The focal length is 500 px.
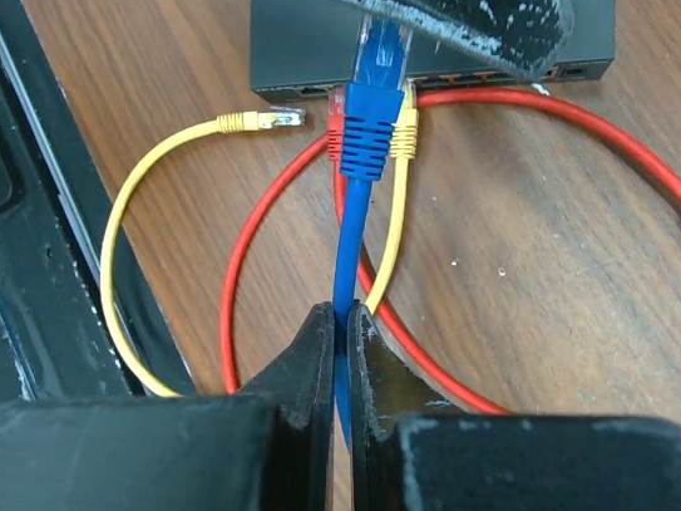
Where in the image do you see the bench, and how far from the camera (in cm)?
[526,260], 22.4 cm

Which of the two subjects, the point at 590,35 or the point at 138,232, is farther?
the point at 138,232

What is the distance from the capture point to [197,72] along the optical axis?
0.885 ft

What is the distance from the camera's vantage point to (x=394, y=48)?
0.355 ft

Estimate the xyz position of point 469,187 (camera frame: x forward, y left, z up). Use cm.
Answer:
(23.1, -6.1, 3.2)

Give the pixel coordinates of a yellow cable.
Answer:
[134,176]

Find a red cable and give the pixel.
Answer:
(576, 114)

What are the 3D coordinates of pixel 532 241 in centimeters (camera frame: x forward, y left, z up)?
(22.4, -8.8, 0.6)

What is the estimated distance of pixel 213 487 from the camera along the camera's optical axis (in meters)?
0.031

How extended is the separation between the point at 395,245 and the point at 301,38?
105 mm

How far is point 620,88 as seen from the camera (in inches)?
8.39

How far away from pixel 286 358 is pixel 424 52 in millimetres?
163

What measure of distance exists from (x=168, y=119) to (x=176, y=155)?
0.021 meters

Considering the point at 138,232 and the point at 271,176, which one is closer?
the point at 271,176

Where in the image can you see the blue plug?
[369, 133]

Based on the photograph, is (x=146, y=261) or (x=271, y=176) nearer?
(x=271, y=176)

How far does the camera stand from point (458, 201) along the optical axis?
9.15 inches

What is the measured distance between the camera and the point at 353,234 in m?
0.127

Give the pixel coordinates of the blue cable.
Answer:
[348,260]

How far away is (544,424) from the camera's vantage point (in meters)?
0.033

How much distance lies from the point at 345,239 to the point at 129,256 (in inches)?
7.82

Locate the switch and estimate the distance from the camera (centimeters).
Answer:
[299,44], 22.7 centimeters

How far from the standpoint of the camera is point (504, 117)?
8.91 inches
